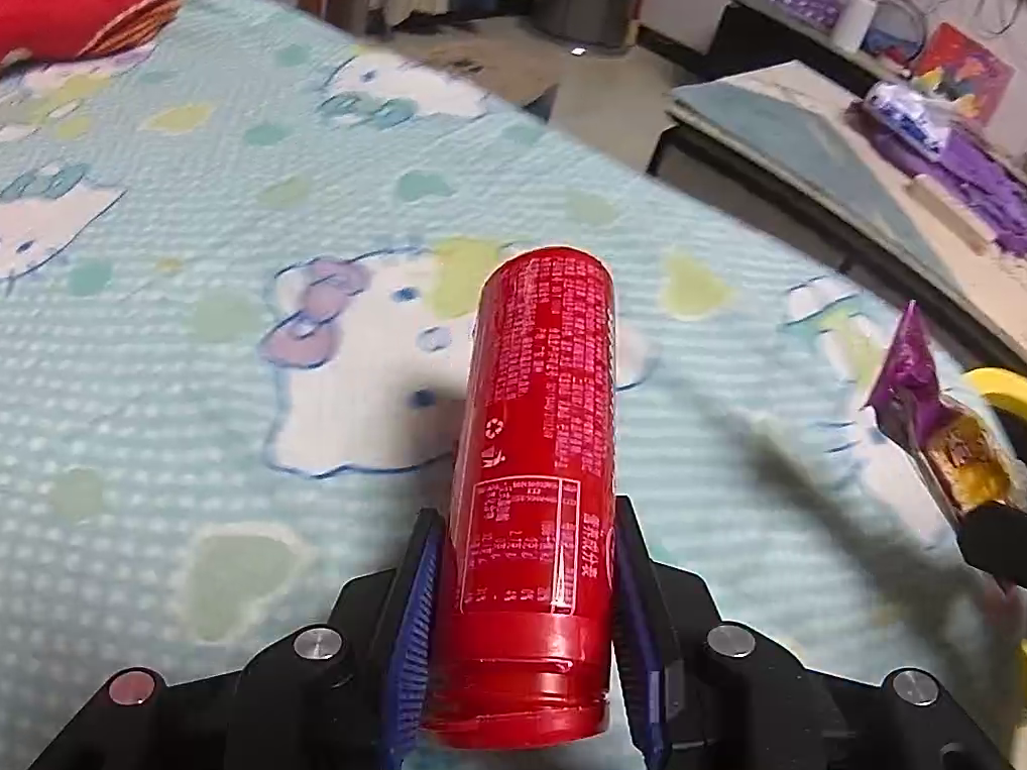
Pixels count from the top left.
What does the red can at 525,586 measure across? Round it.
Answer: 1 in
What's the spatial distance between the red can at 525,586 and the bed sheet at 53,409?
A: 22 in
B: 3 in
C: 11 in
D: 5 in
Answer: D
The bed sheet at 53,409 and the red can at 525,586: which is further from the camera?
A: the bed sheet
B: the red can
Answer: A
